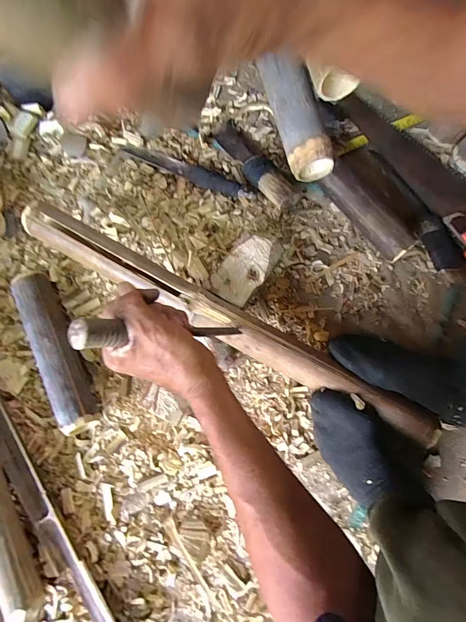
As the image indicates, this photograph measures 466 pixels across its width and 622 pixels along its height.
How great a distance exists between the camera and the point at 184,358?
31.6cm

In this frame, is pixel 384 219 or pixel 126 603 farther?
pixel 384 219

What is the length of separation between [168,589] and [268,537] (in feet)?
1.073

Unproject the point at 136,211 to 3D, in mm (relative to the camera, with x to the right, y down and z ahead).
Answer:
(-175, -181, 625)

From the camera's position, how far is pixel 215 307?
1.616ft

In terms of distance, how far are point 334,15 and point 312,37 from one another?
0.044ft

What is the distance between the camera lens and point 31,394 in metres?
0.543

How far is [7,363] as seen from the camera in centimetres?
54.9

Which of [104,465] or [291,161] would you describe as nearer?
[291,161]

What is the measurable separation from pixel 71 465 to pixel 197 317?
301mm

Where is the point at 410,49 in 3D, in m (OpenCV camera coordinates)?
(0.106, -0.156, 0.208)

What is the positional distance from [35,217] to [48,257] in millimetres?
126

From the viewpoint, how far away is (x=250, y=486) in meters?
0.285

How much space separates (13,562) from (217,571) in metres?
0.270

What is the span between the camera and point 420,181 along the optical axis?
64.4cm

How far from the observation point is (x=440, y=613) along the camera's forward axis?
13.3 cm

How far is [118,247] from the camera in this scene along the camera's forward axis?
496mm

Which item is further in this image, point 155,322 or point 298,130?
point 298,130

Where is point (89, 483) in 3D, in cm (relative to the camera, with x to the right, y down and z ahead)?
(-21.4, 25.7, 51.2)

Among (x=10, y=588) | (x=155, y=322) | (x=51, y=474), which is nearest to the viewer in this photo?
(x=155, y=322)

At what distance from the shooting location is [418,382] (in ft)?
1.531

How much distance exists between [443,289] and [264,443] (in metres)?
0.446

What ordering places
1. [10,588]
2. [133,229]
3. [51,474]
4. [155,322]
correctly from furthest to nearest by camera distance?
[133,229]
[51,474]
[10,588]
[155,322]
